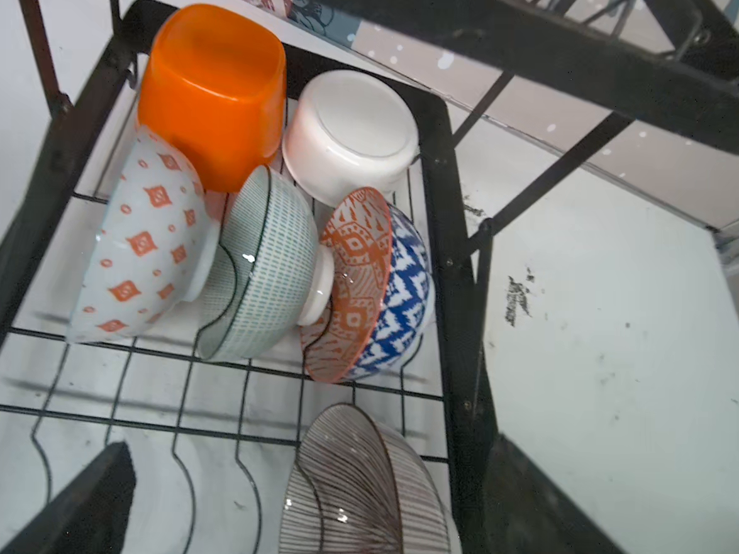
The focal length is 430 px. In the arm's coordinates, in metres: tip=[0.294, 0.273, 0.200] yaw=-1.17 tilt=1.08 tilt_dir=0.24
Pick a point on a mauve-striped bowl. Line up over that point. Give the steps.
Mauve-striped bowl: at (362, 515)
Going straight down, the gripper lands at: (212, 498)
Error right in the picture ≈ 0.082 m
Error up in the picture ≈ -0.008 m
Picture right, in the arm's axes = (cos(yaw), sin(yaw)) = (cos(-1.17), sin(-1.17)) = (0.390, -0.921)
Picture up, in the arm's axes = (-sin(yaw), cos(yaw)) = (0.921, 0.390)
Move = error right × picture right + error up × picture up = 0.082 × (0.390, -0.921) + (-0.008) × (0.921, 0.390) = (0.025, -0.079) m
Goal = tip + move = (0.294, 0.273) + (0.025, -0.079) = (0.319, 0.194) m
Length of the move = √(0.025² + (-0.079)²) = 0.083 m
Lined up before the move (within 0.02 m)? 0.083 ≥ 0.02, so no
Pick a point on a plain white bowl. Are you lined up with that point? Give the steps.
Plain white bowl: at (350, 136)
Going straight down, the gripper lands at: (212, 498)
Error right in the picture ≈ 0.067 m
Error up in the picture ≈ 0.215 m
Picture right, in the arm's axes = (cos(yaw), sin(yaw)) = (cos(-1.17), sin(-1.17)) = (0.390, -0.921)
Picture up, in the arm's axes = (-sin(yaw), cos(yaw)) = (0.921, 0.390)
Move = error right × picture right + error up × picture up = 0.067 × (0.390, -0.921) + 0.215 × (0.921, 0.390) = (0.224, 0.022) m
Goal = tip + move = (0.294, 0.273) + (0.224, 0.022) = (0.518, 0.295) m
Length of the move = √(0.224² + 0.022²) = 0.225 m
Lined up (within 0.02 m)? 0.225 ≥ 0.02, so no
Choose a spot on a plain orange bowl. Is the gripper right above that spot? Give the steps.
Plain orange bowl: at (213, 97)
Going straight down, the gripper lands at: (212, 498)
Error right in the picture ≈ -0.034 m
Error up in the picture ≈ 0.198 m
Picture right, in the arm's axes = (cos(yaw), sin(yaw)) = (cos(-1.17), sin(-1.17)) = (0.390, -0.921)
Picture up, in the arm's axes = (-sin(yaw), cos(yaw)) = (0.921, 0.390)
Move = error right × picture right + error up × picture up = -0.034 × (0.390, -0.921) + 0.198 × (0.921, 0.390) = (0.169, 0.109) m
Goal = tip + move = (0.294, 0.273) + (0.169, 0.109) = (0.463, 0.382) m
Length of the move = √(0.169² + 0.109²) = 0.201 m
Lined up (within 0.02 m)? 0.201 ≥ 0.02, so no
